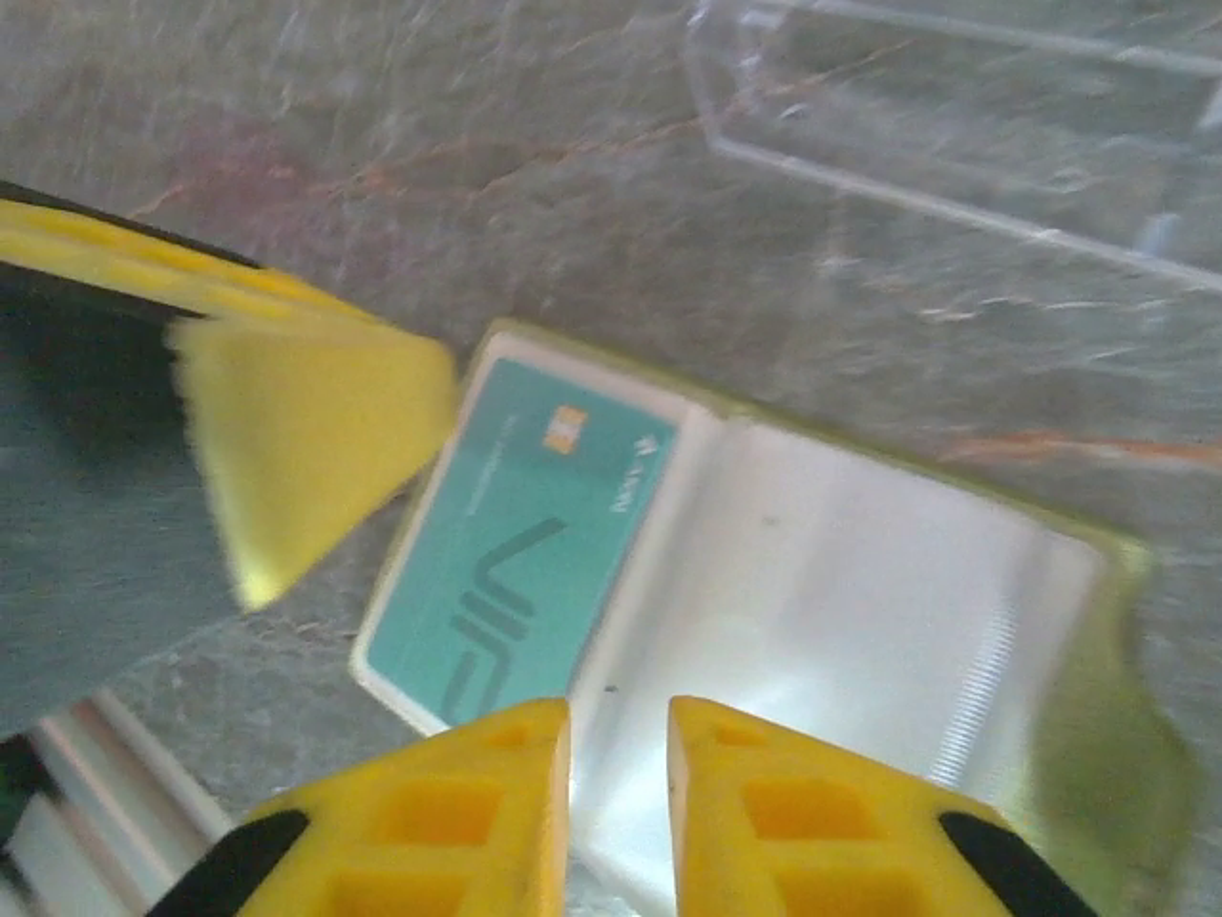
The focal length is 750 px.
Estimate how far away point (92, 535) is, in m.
0.080
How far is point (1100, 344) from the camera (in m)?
0.145
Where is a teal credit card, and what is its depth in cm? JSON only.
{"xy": [541, 497], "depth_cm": 17.8}
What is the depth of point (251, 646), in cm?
22.0
